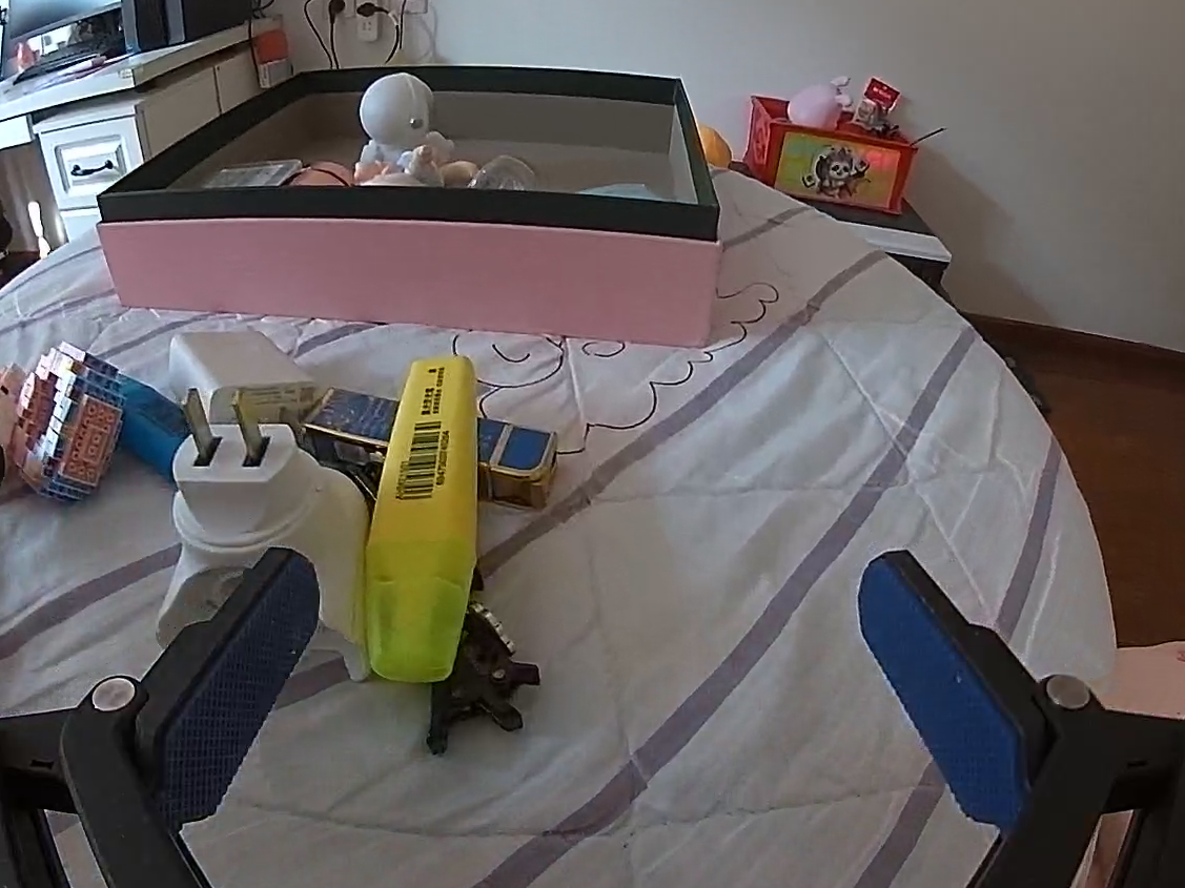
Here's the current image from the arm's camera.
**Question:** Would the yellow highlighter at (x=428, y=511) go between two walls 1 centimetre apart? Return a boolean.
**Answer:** False

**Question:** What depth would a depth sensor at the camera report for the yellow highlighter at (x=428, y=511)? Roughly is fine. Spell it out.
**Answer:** Fifteen centimetres

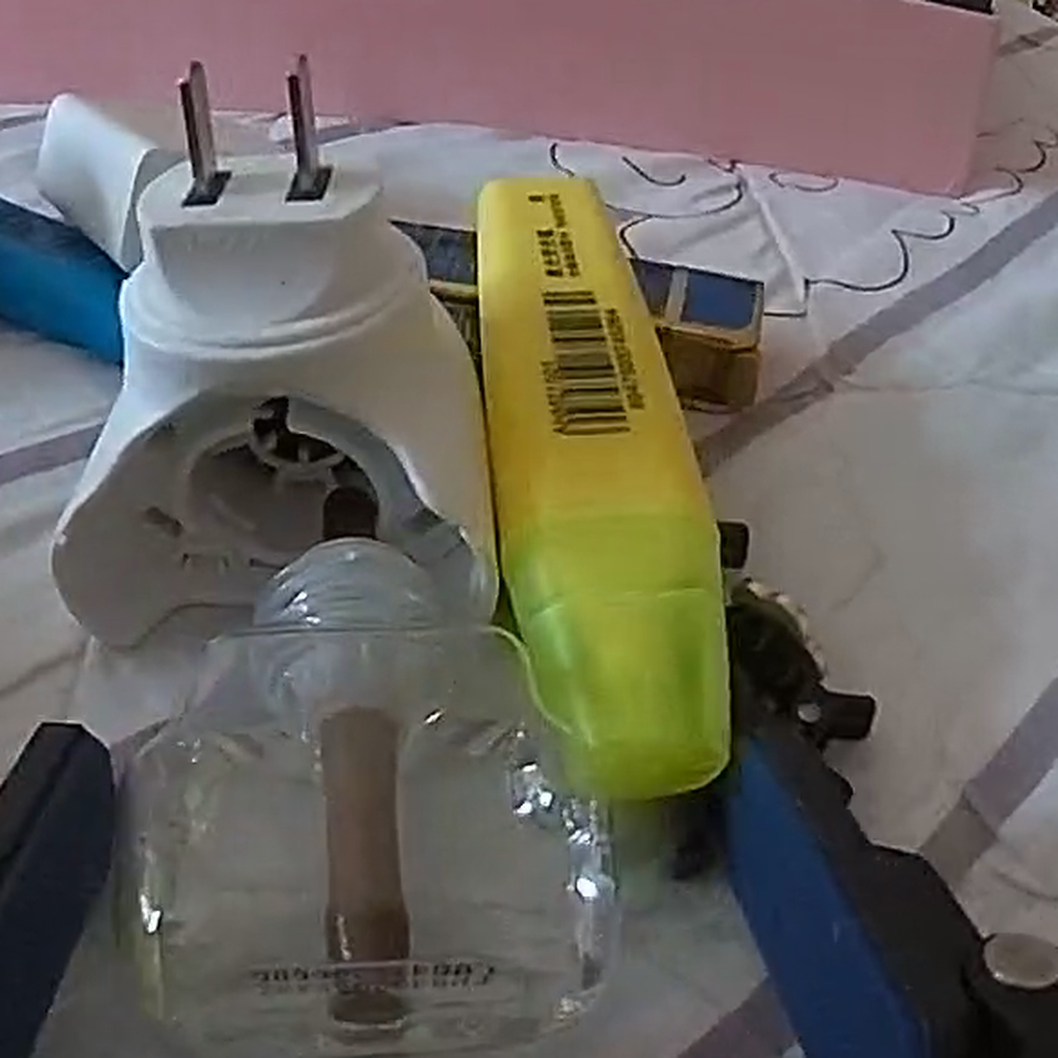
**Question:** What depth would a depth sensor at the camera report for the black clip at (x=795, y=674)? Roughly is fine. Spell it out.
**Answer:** Twelve centimetres

